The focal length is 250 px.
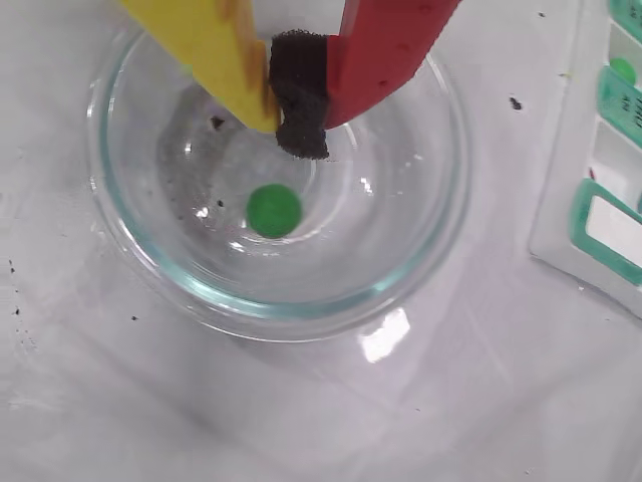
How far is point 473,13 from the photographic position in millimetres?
181

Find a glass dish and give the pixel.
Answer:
[141,266]
